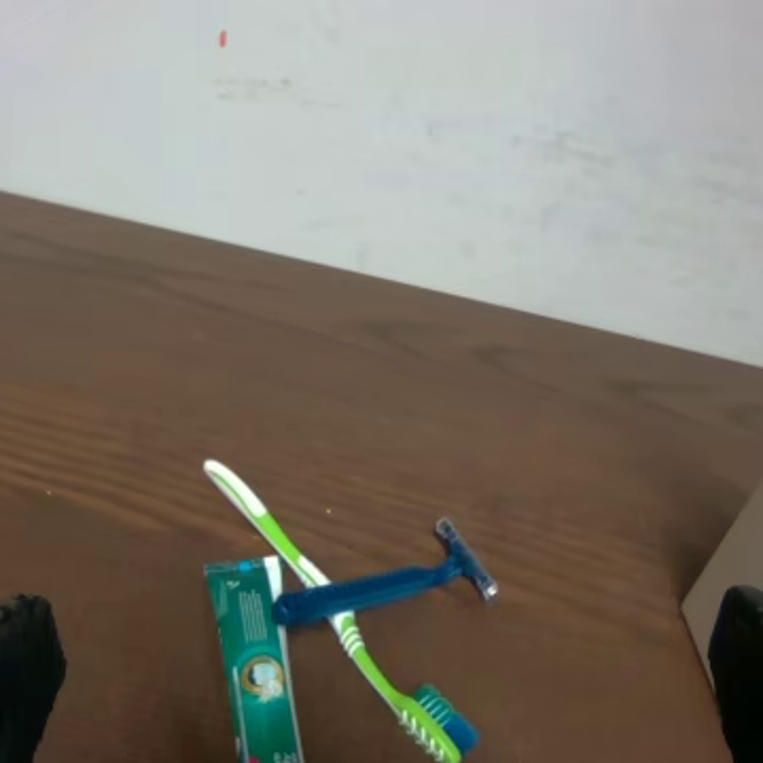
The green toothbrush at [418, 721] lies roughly 0.192 meters from the fingertips.
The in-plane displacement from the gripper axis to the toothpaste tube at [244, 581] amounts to 0.053 meters left and 0.136 meters down.
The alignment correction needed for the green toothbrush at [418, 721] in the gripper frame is 0.020 meters right and 0.159 meters down.
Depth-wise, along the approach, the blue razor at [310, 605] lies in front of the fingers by 0.147 meters.
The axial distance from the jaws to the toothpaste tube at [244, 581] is 0.159 meters.
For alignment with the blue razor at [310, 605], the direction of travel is left.
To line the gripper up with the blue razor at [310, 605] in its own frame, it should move 0.024 meters left and 0.138 meters down.
